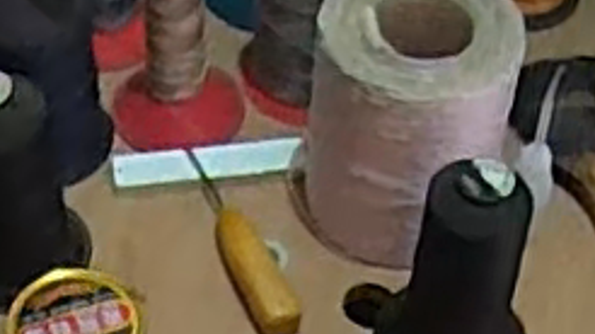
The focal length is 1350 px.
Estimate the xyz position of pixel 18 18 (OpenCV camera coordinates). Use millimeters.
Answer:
(-145, -77, 697)

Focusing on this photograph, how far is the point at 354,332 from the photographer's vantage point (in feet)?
2.35

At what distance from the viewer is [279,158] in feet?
2.58

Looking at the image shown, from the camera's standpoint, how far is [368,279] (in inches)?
29.28

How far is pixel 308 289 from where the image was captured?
0.73m

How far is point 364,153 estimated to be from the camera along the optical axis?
0.70 m

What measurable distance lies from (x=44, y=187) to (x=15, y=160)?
0.079ft

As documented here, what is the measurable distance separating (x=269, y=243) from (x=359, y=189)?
6.3 centimetres

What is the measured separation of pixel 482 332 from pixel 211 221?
0.582ft

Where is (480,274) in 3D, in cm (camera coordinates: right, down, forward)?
(8.6, 5.1, 63.9)

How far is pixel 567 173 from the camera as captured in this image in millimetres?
771

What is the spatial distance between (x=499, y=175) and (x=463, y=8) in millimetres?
110

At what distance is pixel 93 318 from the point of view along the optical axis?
2.274 ft

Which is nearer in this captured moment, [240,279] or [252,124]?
[240,279]

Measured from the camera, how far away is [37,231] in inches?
27.55

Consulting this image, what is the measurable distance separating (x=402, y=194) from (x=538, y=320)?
4.01 inches

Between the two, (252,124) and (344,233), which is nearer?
(344,233)

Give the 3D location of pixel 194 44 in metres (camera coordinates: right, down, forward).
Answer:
(-0.059, -0.070, 0.771)

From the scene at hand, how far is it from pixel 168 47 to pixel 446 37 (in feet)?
0.56

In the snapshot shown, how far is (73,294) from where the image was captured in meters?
0.70
